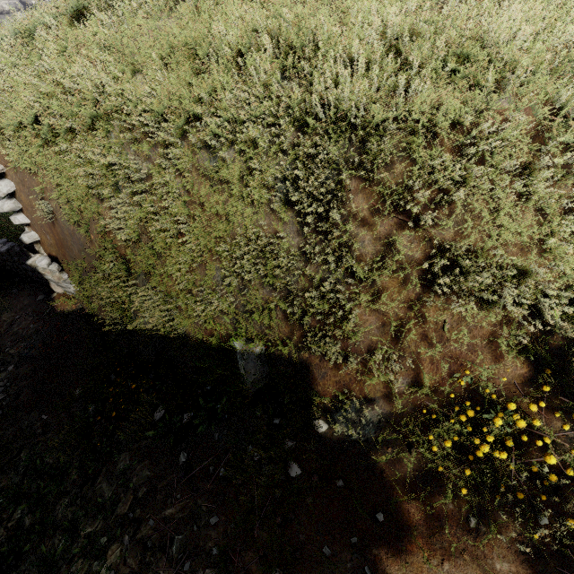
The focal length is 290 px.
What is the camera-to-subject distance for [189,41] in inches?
95.0

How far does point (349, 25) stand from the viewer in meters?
2.30

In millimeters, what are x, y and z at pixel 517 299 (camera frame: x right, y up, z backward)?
(1704, -89, -2117)

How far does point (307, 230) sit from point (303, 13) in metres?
1.82

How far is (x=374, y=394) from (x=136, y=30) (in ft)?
13.6

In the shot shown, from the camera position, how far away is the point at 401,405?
7.75 ft

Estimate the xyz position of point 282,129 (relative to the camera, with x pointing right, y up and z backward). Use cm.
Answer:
(-3, 133, -243)

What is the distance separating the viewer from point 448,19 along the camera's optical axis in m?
2.15

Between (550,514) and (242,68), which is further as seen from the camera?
(242,68)

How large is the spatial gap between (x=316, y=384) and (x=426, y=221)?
169 cm

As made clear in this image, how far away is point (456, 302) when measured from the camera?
2.32 meters

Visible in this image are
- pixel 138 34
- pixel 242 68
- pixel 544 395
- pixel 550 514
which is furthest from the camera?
pixel 138 34

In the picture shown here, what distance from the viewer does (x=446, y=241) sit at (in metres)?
2.29

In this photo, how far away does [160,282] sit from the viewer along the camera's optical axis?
127 inches

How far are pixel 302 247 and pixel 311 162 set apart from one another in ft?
2.34

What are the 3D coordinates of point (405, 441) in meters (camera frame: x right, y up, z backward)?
(0.91, -1.18, -2.19)

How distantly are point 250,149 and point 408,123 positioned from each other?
128 cm

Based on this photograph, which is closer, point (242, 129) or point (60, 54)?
point (242, 129)

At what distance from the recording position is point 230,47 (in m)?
2.40

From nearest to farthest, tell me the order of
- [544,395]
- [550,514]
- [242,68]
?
[550,514] → [544,395] → [242,68]

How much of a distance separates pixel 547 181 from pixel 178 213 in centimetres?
303

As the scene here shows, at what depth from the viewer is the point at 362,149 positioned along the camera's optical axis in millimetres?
2309

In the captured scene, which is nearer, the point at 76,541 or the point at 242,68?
the point at 242,68
